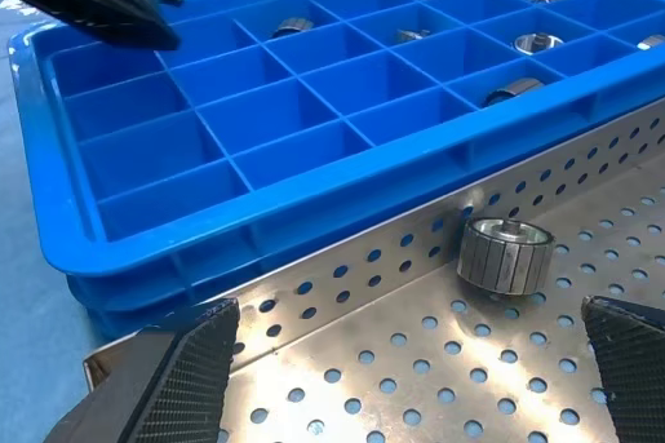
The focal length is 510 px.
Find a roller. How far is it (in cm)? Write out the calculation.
Location: (505, 255)
Opposite edges: (460, 246), (548, 266)
Apparent size = √((548 − 460)² + (266 − 246)²) = 90 px
Physical size ≈ 3.6 cm
Depth = focal length × physical size ÷ apparent size = 510 × 3.6 ÷ 90 = 20.4 cm
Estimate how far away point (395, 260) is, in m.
0.214
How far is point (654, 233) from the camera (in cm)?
25.1
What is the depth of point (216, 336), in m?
0.089
